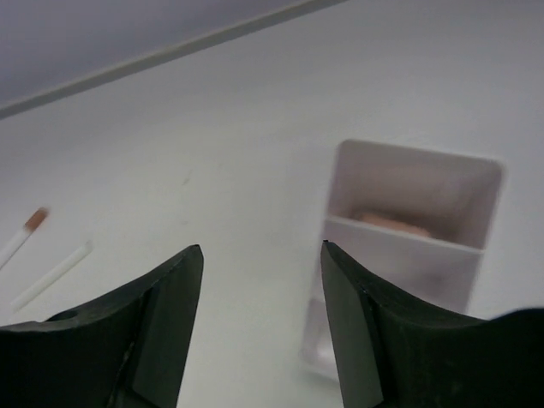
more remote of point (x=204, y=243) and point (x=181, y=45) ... point (x=181, y=45)
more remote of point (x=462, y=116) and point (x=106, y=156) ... point (x=106, y=156)
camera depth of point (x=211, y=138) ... 410 millimeters
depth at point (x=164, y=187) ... 405 millimeters
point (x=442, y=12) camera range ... 379 millimeters
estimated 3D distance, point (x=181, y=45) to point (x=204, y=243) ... 304 millimeters
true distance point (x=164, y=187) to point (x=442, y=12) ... 377 millimeters
